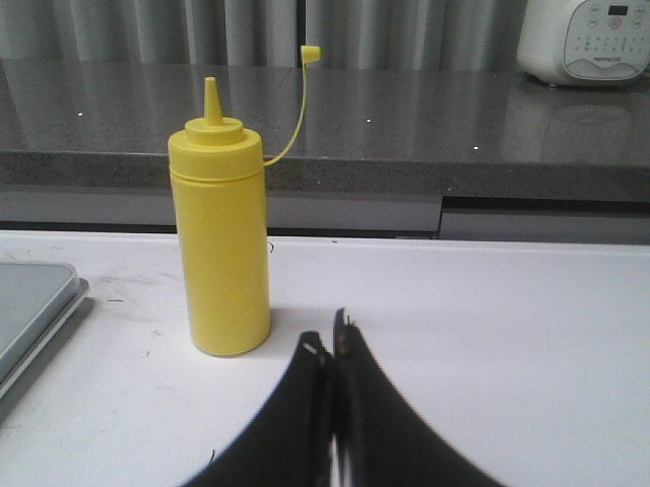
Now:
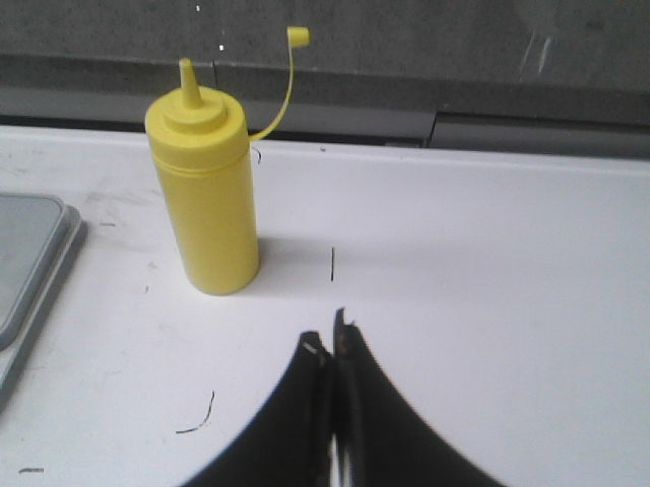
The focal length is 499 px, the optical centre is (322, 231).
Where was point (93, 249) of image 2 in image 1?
[97, 320]
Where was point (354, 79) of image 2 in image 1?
[362, 167]
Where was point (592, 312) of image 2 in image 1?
[644, 368]
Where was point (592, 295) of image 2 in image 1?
[640, 352]
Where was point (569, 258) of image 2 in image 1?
[604, 321]
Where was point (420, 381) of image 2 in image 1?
[461, 437]
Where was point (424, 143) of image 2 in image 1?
[433, 236]
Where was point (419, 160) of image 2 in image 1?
[431, 247]
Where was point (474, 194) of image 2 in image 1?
[492, 271]
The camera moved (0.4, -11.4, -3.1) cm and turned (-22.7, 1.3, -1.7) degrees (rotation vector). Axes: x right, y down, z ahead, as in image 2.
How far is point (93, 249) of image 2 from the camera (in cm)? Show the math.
Same point in image 1: (97, 320)
Lens distortion: small
With the camera's turn undone = (97, 320) rotated by (22.7, -1.3, 1.7) degrees = (81, 112)
Shift in y = 112 − 249 = -137 px
Pixels from centre = 112 − 231 = -119 px
Depth = (focal length × move down − pixels from centre × move ahead) ÷ shift = (499 × (-11.4) − (-119) × (-3.1)) ÷ (-137) = (-5688.6 − 368.9) ÷ (-137) = -6057.5 ÷ (-137) = 44.2 cm
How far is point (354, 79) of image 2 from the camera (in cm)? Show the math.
Same point in image 1: (362, 167)
Lens distortion: small
With the camera's turn undone = (362, 167) rotated by (22.7, -1.3, 1.7) degrees = (361, -56)
Shift in y = -56 − 79 = -135 px
Pixels from centre = -56 − 231 = -287 px
Depth = (focal length × move down − pixels from centre × move ahead) ÷ shift = (499 × (-11.4) − (-287) × (-3.1)) ÷ (-135) = (-5688.6 − 889.7) ÷ (-135) = -6578.3 ÷ (-135) = 48.7 cm
